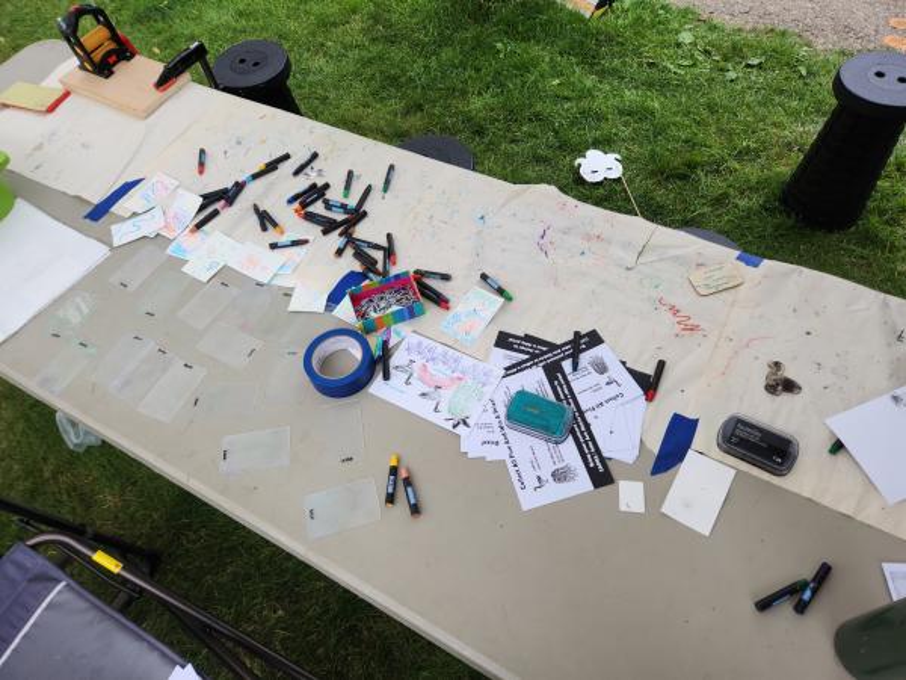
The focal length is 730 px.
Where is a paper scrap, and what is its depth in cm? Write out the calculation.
Pixel: (438, 383)
Endpoints: (390, 370), (489, 395)
Apparent size = √((489 - 390)² + (395 - 370)²) = 102 px
Physical size ≈ 16.7 cm
Distance from the camera = focal length · physical size / apparent size = 730 · 16.7 / 102 = 119.5 cm
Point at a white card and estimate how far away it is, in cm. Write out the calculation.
Pixel: (698, 491)
Endpoints: (686, 525), (710, 458)
Apparent size = √((710 - 686)² + (525 - 458)²) = 71 px
Physical size ≈ 10.2 cm
Distance from the camera = focal length · physical size / apparent size = 730 · 10.2 / 71 = 104.9 cm
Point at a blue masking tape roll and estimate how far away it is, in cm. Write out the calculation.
Pixel: (332, 346)
Endpoints: (302, 364), (373, 360)
Apparent size = √((373 - 302)² + (364 - 360)²) = 71 px
Physical size ≈ 11.6 cm
Distance from the camera = focal length · physical size / apparent size = 730 · 11.6 / 71 = 119.3 cm
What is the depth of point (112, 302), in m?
1.34
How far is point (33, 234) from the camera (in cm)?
146.1
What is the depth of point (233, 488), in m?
1.12
